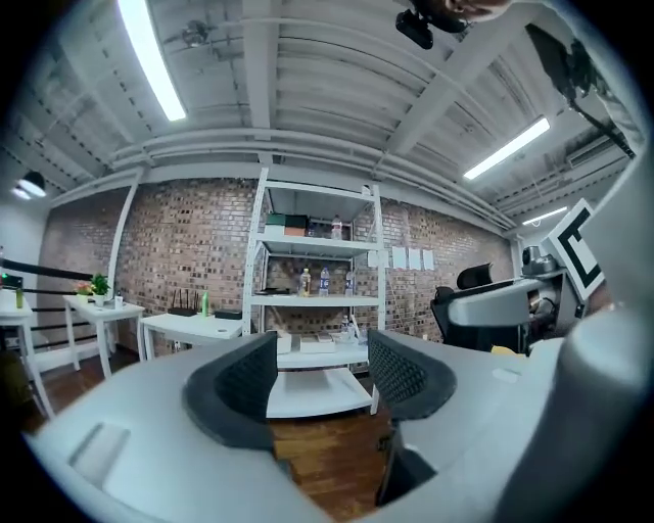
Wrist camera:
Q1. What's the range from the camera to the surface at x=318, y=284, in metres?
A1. 1.631 metres

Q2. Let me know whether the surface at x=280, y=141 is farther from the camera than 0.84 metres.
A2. yep

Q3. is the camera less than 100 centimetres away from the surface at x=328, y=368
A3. nope

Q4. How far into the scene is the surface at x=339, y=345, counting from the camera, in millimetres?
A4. 1171 millimetres

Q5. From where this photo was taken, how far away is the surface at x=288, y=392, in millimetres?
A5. 1021 millimetres

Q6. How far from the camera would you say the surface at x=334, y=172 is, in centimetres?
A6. 195.3 centimetres

